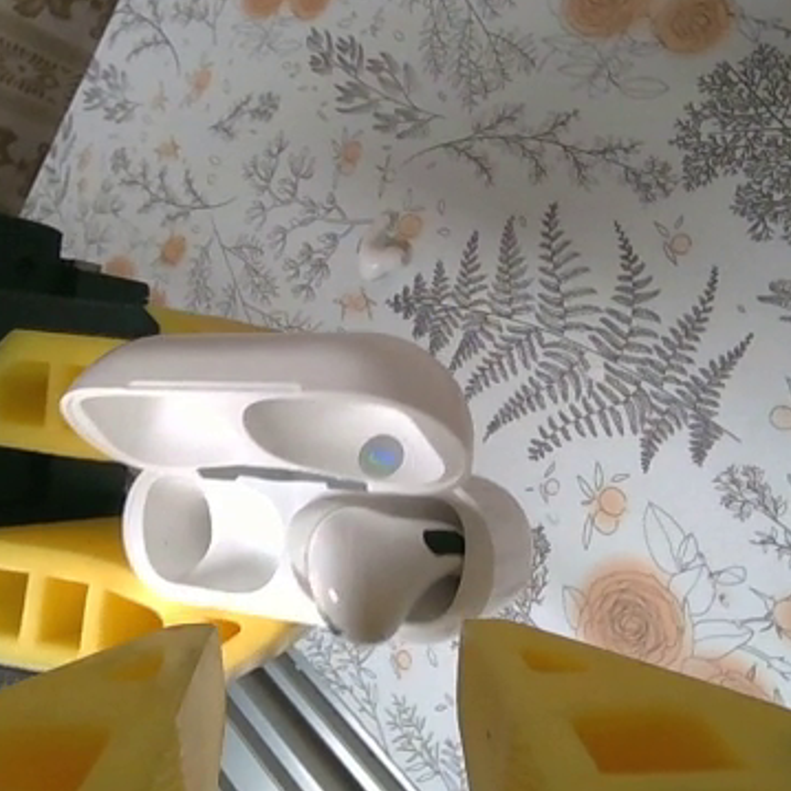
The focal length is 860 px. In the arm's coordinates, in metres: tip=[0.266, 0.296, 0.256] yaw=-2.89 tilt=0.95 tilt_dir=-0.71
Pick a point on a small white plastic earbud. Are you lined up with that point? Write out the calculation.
Small white plastic earbud: at (375, 562)
Where the gripper would land if it went straight down: (406, 652)
Offset right in the picture ≈ -0.001 m
Offset up in the picture ≈ 0.011 m
Picture right, in the arm's axes = (cos(yaw), sin(yaw)) = (cos(-2.89), sin(-2.89)) = (-0.969, -0.249)
Picture up, in the arm's axes = (-sin(yaw), cos(yaw)) = (0.249, -0.969)
Move = offset right × picture right + offset up × picture up = -0.001 × (-0.969, -0.249) + 0.011 × (0.249, -0.969) = (0.004, -0.010) m
Goal = tip + move = (0.266, 0.296) + (0.004, -0.010) = (0.270, 0.286) m
Length of the move = √(0.004² + (-0.010)²) = 0.011 m
Lined up (within 0.02 m)? 0.011 < 0.02, so yes
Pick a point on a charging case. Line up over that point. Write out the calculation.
Charging case: at (247, 430)
Where the gripper would land if it went straight down: (406, 652)
Offset right in the picture ≈ -0.014 m
Offset up in the picture ≈ 0.027 m
Picture right, in the arm's axes = (cos(yaw), sin(yaw)) = (cos(-2.89), sin(-2.89)) = (-0.969, -0.249)
Picture up, in the arm's axes = (-sin(yaw), cos(yaw)) = (0.249, -0.969)
Move = offset right × picture right + offset up × picture up = -0.014 × (-0.969, -0.249) + 0.027 × (0.249, -0.969) = (0.020, -0.023) m
Goal = tip + move = (0.266, 0.296) + (0.020, -0.023) = (0.286, 0.273) m
Length of the move = √(0.020² + (-0.023)²) = 0.030 m
Lined up before the move (within 0.02 m)? 0.030 ≥ 0.02, so no
